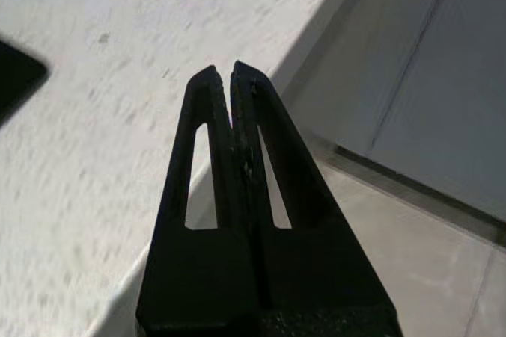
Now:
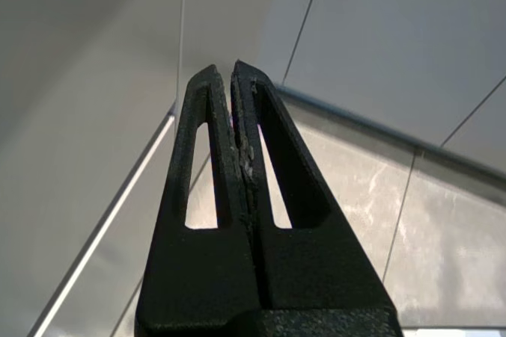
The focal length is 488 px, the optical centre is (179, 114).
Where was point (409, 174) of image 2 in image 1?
[493, 249]
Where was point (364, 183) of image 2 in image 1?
[444, 256]
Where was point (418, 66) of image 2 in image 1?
[499, 161]
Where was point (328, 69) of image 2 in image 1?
[409, 151]
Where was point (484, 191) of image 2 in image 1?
out of view
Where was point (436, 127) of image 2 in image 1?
out of view
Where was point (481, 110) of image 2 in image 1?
out of view
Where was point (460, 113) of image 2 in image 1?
out of view
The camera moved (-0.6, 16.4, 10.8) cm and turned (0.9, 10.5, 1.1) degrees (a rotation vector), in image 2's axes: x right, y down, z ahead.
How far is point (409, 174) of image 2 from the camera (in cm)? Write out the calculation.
Match in image 1: (493, 249)
Lens distortion: too large to triangulate
Depth by eye: about 98.7 cm
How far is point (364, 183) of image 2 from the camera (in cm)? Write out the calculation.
Match in image 1: (444, 256)
Lens distortion: small
Without the rotation = (444, 256) rotated by (-0.9, -10.5, -1.1) degrees = (341, 249)
Disparity in y = 249 - 183 = 66 px
Pixels from centre = 249 - 114 = 135 px
Depth = (focal length * move down - pixels from centre * move ahead) / disparity = (488 * 16.4 - 135 * 10.8) / 66 = (8003.2 - 1458) / 66 = 6545.2 / 66 = 99.2 cm
